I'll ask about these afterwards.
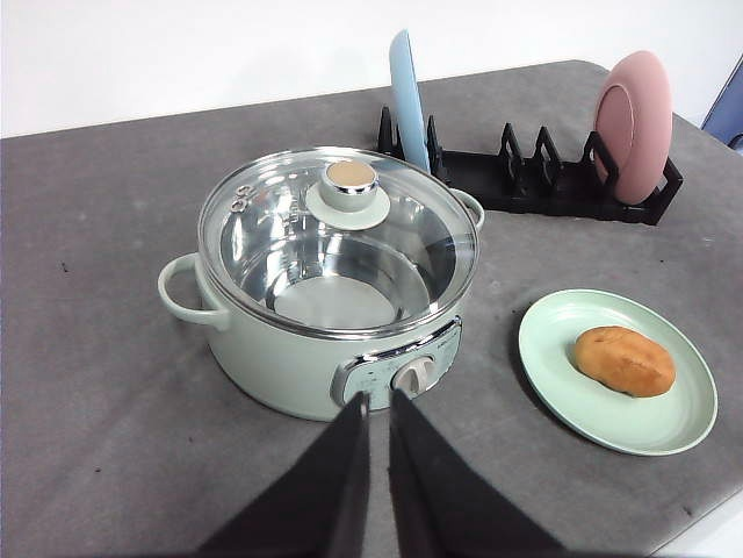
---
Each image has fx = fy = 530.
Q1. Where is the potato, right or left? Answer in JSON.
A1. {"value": "right"}

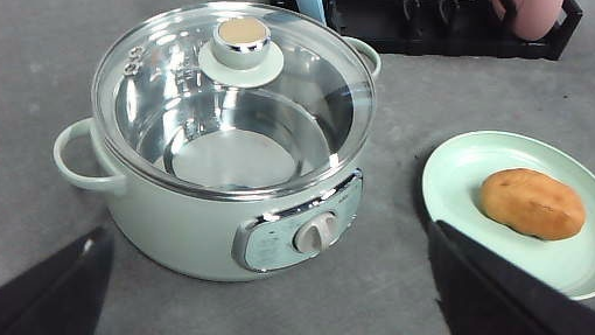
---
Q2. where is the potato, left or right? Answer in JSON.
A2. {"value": "right"}

